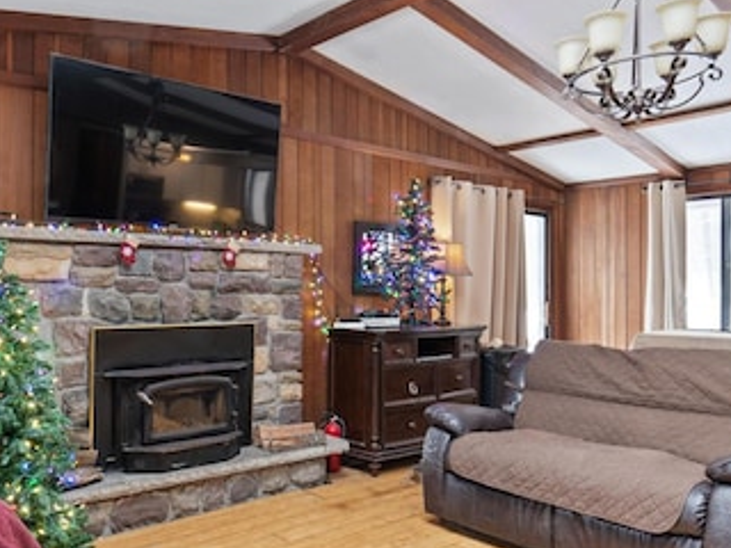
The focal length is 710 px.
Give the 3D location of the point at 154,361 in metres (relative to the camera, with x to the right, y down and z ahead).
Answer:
(-1.19, 0.49, 3.83)

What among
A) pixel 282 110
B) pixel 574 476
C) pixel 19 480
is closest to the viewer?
pixel 19 480

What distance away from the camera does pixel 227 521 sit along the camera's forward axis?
3.64 m

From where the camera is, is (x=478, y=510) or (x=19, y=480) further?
(x=478, y=510)

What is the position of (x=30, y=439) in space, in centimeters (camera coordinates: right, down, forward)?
(-126, 62, 253)

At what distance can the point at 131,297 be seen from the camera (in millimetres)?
3805

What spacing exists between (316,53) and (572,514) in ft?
11.8

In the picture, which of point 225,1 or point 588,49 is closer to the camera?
point 588,49

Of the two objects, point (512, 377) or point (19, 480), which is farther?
point (512, 377)

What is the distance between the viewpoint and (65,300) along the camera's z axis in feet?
11.6

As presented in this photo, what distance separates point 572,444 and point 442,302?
213 centimetres

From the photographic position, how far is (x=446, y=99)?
19.3 ft

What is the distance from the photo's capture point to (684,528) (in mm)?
2763

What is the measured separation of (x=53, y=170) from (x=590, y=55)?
2664mm

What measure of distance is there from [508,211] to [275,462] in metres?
3.70

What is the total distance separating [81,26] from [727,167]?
18.8 ft

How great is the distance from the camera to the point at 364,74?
218 inches

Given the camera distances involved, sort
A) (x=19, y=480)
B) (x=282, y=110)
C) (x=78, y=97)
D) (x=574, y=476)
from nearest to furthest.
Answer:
(x=19, y=480)
(x=574, y=476)
(x=78, y=97)
(x=282, y=110)

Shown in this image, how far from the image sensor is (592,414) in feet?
12.1

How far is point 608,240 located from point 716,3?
367 centimetres

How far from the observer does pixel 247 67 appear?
480cm

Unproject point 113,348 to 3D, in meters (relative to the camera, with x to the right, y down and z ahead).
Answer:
(-1.36, 0.40, 3.66)

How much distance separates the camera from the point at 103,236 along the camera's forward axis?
12.0 ft
